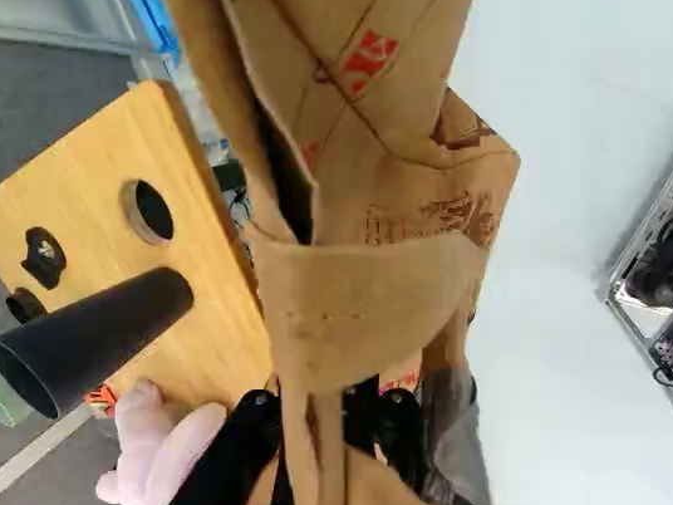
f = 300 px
is the black cup more than 2 inches across -> Yes.
For the black cup to end up horizontally centred in the image, which way sideways does it need to move? -> Right.
